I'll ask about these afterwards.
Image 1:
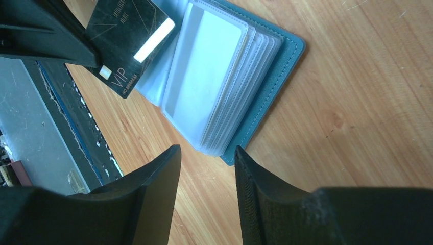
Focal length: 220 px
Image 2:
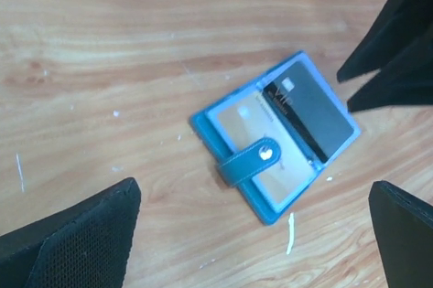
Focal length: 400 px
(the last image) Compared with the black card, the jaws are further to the left in the image.
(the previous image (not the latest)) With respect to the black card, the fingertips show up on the right side of the frame.
